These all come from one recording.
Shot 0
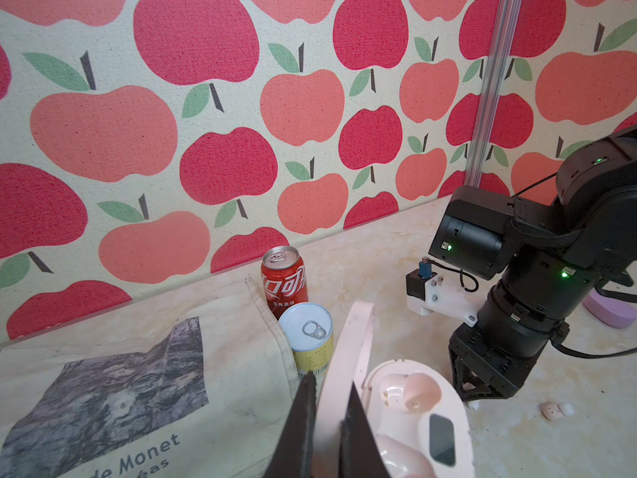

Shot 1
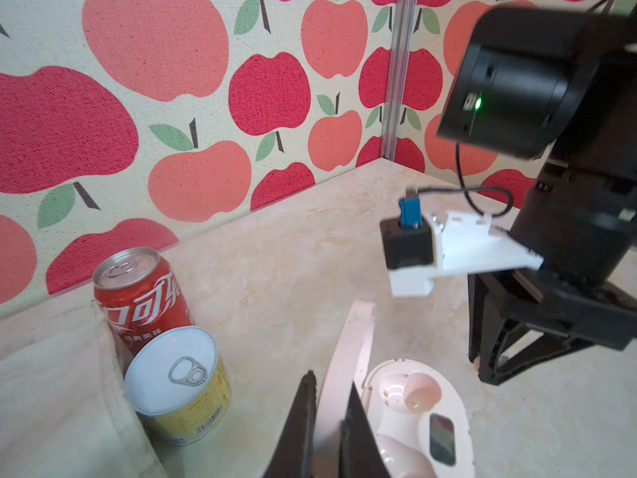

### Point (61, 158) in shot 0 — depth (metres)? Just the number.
0.422

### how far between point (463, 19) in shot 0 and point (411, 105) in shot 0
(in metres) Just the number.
0.214

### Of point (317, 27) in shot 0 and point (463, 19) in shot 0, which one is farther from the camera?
point (463, 19) in shot 0

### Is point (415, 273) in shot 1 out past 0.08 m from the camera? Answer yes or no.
yes

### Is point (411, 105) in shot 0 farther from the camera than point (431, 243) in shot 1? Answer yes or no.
yes

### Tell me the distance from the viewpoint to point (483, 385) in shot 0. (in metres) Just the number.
0.250

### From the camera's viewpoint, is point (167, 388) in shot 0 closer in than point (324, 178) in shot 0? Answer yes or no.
yes

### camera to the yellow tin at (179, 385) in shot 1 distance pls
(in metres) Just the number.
0.228

